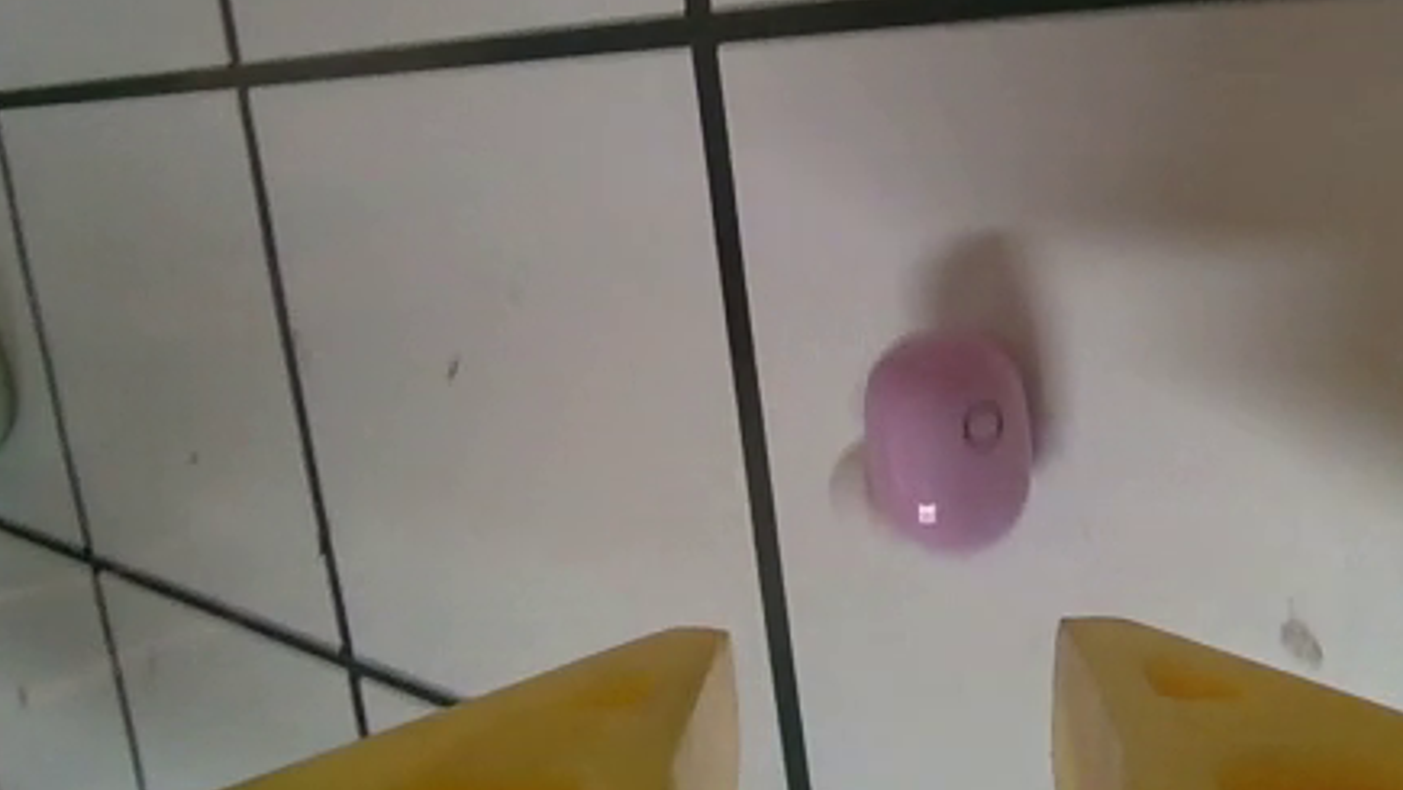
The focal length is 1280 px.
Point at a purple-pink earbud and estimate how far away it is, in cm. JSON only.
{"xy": [953, 443], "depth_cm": 11.5}
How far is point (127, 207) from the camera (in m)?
0.230
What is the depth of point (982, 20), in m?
0.119
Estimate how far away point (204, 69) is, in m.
0.205
